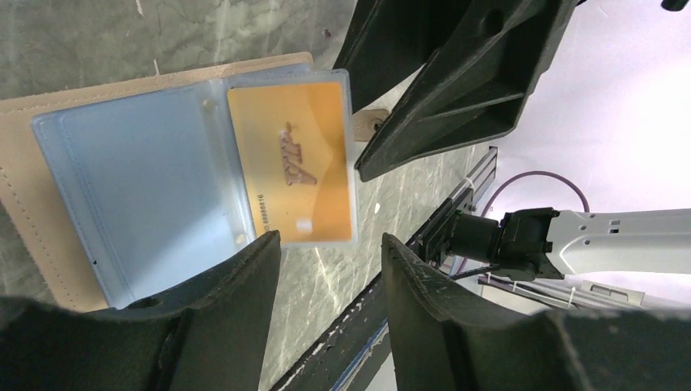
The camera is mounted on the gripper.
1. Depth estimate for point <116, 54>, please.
5.1 in
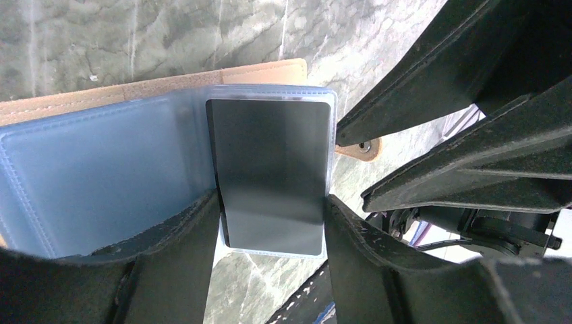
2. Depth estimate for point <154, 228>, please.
3.7 in
